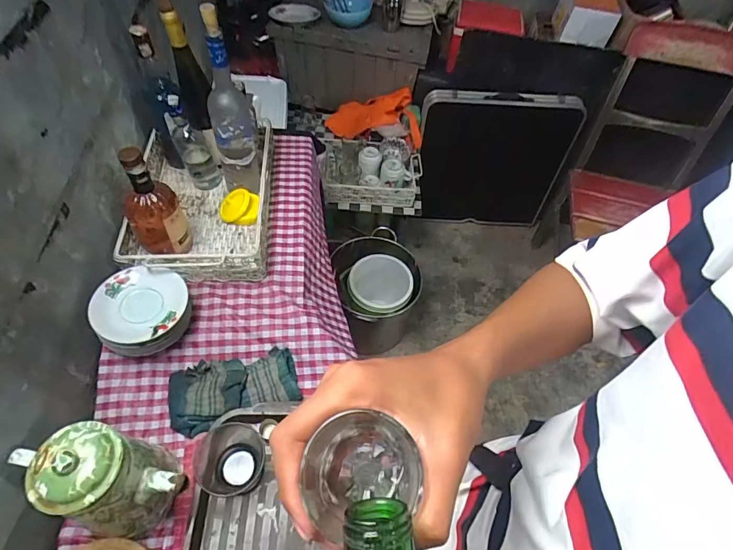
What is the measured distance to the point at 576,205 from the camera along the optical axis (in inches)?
60.59

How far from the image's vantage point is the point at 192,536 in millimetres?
600

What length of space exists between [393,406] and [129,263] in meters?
0.695

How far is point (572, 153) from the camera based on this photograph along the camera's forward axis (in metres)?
1.713

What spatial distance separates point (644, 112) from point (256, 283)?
5.238 ft

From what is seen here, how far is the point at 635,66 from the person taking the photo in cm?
147.1

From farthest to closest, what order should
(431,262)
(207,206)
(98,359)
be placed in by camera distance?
(431,262) → (207,206) → (98,359)

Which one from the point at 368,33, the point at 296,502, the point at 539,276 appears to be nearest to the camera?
the point at 296,502

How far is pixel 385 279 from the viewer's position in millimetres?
1526

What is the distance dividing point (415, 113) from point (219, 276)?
114.4 centimetres

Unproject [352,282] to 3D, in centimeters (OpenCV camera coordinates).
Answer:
(-5.1, 2.8, 152.6)

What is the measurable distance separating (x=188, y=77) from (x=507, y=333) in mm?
786

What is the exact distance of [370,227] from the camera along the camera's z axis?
1.583 m

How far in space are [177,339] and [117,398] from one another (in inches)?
5.09

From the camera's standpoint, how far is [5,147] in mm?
514

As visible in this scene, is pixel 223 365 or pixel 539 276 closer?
pixel 539 276

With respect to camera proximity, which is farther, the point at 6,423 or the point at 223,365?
the point at 223,365

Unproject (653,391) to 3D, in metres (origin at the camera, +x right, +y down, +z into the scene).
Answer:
(0.173, 0.070, 0.251)

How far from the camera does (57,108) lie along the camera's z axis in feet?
2.008

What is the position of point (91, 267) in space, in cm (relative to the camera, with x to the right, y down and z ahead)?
(-46.3, -1.3, 70.3)

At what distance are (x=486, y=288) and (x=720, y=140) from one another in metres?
0.980

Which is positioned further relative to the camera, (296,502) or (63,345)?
(63,345)

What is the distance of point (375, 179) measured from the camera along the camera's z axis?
4.685 ft
